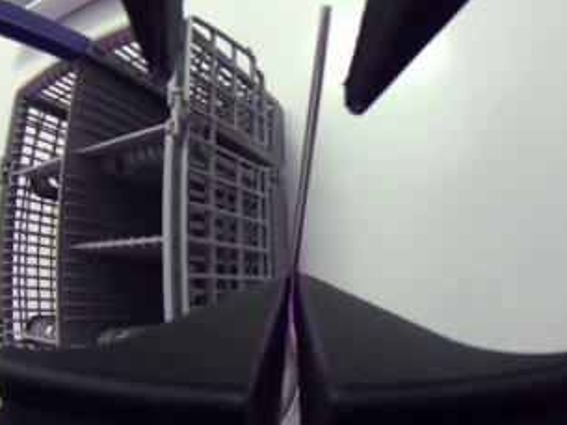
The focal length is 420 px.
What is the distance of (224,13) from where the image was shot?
32.0 cm

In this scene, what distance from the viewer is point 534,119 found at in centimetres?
21.0

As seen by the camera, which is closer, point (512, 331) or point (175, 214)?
point (175, 214)

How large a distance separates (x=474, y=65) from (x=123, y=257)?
0.760 ft

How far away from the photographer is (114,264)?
0.22m

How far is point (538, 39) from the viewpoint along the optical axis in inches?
8.37

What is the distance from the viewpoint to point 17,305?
0.22 metres

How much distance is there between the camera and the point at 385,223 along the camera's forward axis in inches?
9.49

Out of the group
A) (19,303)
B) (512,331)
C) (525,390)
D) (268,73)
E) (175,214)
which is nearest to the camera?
(525,390)

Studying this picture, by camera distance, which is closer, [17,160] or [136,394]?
[136,394]

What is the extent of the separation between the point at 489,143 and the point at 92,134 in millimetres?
224

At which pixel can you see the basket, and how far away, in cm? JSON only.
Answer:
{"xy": [116, 195], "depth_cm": 22.3}

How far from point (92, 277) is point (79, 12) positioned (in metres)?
0.39

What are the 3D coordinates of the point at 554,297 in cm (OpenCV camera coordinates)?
(14.7, 5.0, 19.3)

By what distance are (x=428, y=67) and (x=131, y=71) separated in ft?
0.60

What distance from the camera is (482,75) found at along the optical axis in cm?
22.7

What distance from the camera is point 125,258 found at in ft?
0.70

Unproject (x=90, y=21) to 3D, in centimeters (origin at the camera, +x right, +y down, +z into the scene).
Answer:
(-22.3, -21.4, 41.0)
